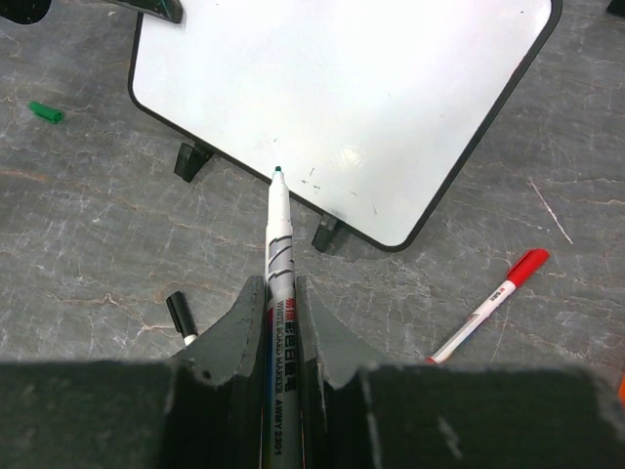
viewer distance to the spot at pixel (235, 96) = 35.3 cm.
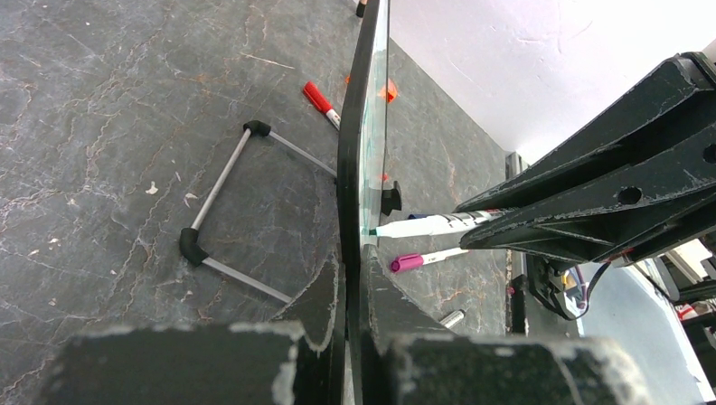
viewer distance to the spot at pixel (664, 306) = 91.0 cm.
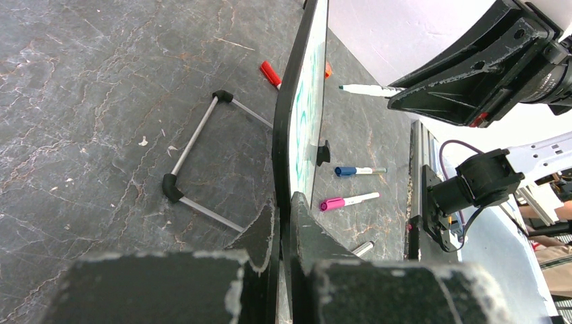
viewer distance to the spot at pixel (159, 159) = 25.7 cm.
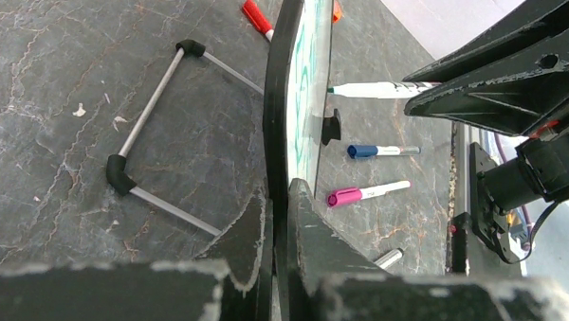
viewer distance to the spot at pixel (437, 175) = 53.3 cm.
